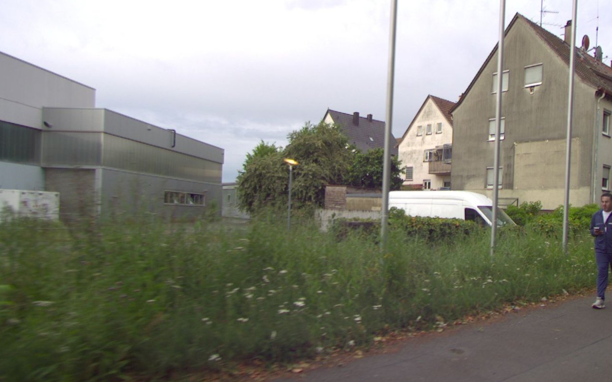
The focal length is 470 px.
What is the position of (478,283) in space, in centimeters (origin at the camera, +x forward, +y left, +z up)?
(671, -257, -132)

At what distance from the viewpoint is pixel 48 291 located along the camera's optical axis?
4.41 meters

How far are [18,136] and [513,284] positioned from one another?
4161 centimetres

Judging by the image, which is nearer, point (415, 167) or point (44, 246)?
point (44, 246)

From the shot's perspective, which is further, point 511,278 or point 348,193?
point 348,193

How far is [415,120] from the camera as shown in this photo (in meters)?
46.6

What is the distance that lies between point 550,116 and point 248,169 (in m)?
21.0

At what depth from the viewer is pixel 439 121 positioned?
44251 millimetres

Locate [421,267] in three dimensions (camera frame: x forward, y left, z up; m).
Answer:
(7.45, -1.87, -1.19)

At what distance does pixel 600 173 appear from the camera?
23078 mm

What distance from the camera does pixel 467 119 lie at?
1151 inches

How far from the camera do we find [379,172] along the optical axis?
32.8 metres

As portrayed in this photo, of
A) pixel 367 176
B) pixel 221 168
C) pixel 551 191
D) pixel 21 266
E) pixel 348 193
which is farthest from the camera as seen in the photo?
pixel 221 168

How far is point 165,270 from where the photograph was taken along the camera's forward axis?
5187 mm

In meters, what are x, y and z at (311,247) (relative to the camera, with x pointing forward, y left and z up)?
(7.32, -0.10, -0.85)

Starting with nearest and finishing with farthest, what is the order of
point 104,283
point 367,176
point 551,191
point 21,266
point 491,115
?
point 104,283
point 21,266
point 551,191
point 491,115
point 367,176

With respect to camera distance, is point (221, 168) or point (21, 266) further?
point (221, 168)

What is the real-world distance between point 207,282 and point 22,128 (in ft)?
132

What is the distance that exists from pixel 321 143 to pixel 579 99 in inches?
699

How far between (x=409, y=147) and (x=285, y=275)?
142ft

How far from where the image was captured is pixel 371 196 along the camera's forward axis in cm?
2850

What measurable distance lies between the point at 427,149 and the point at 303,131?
43.0 feet

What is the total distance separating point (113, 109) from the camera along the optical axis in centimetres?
4113
